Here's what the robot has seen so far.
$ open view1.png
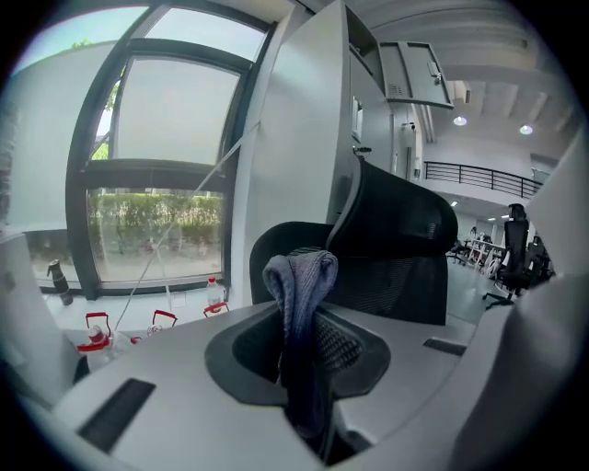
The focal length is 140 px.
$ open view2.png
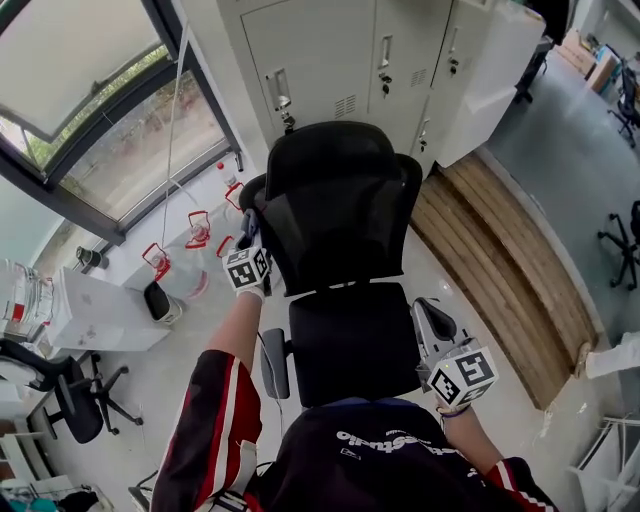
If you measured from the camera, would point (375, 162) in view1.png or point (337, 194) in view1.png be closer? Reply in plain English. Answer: Point (337, 194) in view1.png is closer to the camera.
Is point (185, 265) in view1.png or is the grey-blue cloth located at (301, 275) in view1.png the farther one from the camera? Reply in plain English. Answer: The farther one is point (185, 265) in view1.png.
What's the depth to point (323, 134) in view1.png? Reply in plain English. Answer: The camera is 24.2 centimetres from point (323, 134) in view1.png.
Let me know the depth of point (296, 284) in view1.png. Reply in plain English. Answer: It's roughly 9.3 centimetres from the lens.
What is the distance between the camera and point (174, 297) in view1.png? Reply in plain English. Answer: Roughly 63.7 centimetres.
